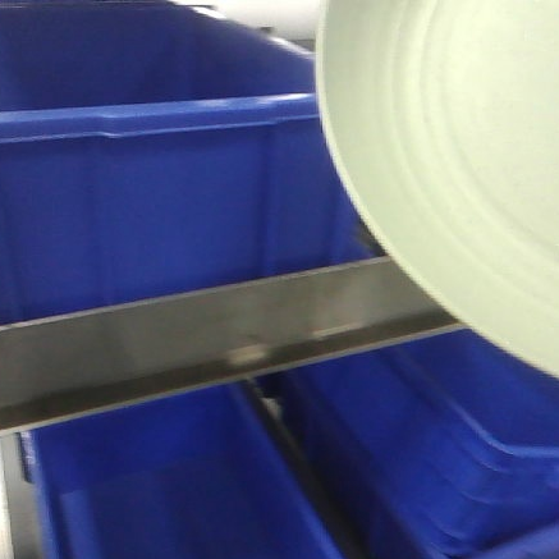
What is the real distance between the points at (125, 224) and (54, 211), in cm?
5.4
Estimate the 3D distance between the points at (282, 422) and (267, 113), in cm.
74.5
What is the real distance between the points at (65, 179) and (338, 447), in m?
0.603
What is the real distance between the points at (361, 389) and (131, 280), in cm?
48.4
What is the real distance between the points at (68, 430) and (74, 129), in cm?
64.2
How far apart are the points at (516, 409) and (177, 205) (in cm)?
75.2
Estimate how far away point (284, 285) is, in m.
0.554
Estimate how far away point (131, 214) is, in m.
0.475
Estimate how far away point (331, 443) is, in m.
0.913
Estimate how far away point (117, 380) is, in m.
0.560
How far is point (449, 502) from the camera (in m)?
0.761
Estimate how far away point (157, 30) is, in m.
0.854
